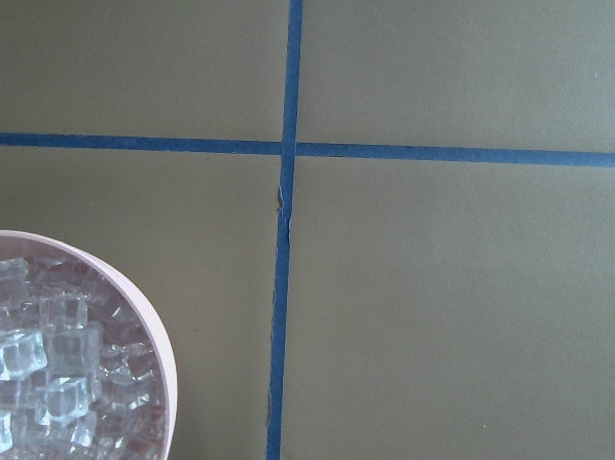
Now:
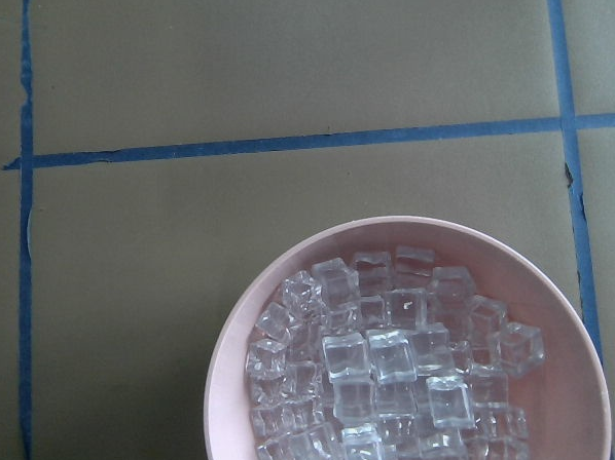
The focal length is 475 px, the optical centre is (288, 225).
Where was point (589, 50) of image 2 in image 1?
[320, 79]
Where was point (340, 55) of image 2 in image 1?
[84, 59]
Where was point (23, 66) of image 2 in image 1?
out of view
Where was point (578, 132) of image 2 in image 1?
[296, 159]
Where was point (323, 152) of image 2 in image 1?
[57, 153]
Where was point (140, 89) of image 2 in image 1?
out of view
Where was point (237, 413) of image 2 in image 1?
out of view
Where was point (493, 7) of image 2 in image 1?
[234, 26]
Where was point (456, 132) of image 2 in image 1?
[182, 147]
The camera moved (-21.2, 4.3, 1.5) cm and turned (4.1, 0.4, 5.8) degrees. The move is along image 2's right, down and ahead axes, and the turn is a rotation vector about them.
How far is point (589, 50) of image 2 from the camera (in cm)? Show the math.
In image 1: (320, 79)
Lens distortion: small
With the camera's turn undone = (320, 79) rotated by (-4.1, -0.4, -5.8) degrees = (303, 113)
Shift in x = 303 - 589 = -286 px
Pixels from centre = 303 - 288 = 15 px
Depth = (focal length * move right - pixels from centre * move ahead) / shift = (475 * (-21.2) - 15 * 1.5) / (-286) = (-10070 - 22.5) / (-286) = -10092.5 / (-286) = 35.3 cm
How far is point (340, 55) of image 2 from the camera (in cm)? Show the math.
In image 1: (84, 59)
Lens distortion: small
With the camera's turn undone = (84, 59) rotated by (-4.1, -0.4, -5.8) degrees = (71, 117)
Shift in x = 71 - 340 = -269 px
Pixels from centre = 71 - 288 = -217 px
Depth = (focal length * move right - pixels from centre * move ahead) / shift = (475 * (-21.2) - (-217) * 1.5) / (-269) = (-10070 - (-325.5)) / (-269) = -9744.5 / (-269) = 36.2 cm
